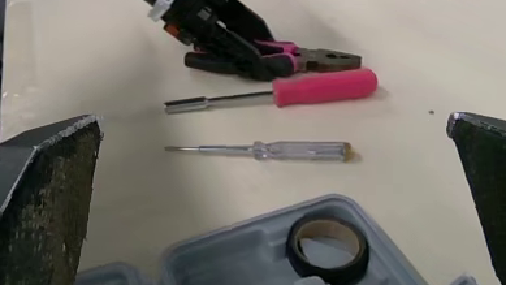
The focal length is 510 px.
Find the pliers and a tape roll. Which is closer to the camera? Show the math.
Pliers: pixel (285, 60), depth ≈ 43.4 cm
Tape roll: pixel (314, 227), depth ≈ 29.4 cm
Compare the depths: 29.4 < 43.4
Closer to the camera: tape roll
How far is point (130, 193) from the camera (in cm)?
33.8
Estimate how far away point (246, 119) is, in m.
0.400
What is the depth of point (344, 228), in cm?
29.2
